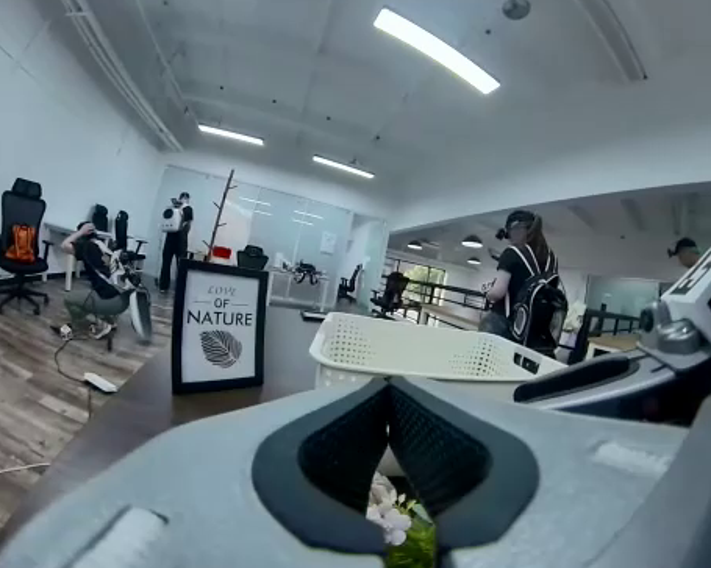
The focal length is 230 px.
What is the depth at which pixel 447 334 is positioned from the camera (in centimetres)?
47.0

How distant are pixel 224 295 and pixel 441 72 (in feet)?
11.74

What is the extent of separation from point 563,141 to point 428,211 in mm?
2703

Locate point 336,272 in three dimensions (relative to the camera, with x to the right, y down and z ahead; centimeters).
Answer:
(-43.9, -26.9, 549.1)

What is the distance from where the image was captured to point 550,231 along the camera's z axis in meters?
4.14

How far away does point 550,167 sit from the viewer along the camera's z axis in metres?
2.05

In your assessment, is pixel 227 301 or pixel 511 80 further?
pixel 511 80

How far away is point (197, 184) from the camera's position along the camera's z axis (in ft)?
14.37

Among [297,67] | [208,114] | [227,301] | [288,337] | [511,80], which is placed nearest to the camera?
[227,301]

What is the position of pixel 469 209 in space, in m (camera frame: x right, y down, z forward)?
(1.787, -1.169, 3.327)

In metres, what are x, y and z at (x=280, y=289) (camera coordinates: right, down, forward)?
(-1.571, 0.124, 4.939)

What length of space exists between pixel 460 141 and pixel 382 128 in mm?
1499

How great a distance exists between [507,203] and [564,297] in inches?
85.68

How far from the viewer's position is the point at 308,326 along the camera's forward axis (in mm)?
864

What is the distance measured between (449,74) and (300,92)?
247.7cm

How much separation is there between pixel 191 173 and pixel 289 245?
2.67m

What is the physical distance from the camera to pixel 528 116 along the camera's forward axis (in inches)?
88.88

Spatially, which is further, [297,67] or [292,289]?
[292,289]

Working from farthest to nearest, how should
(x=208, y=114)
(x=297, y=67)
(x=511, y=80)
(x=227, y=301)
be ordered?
(x=208, y=114), (x=297, y=67), (x=511, y=80), (x=227, y=301)

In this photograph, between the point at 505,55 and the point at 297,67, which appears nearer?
the point at 505,55

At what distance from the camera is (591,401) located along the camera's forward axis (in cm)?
8.6

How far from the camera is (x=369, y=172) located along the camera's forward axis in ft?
13.94

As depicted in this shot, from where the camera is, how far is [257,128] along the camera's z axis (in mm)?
4397
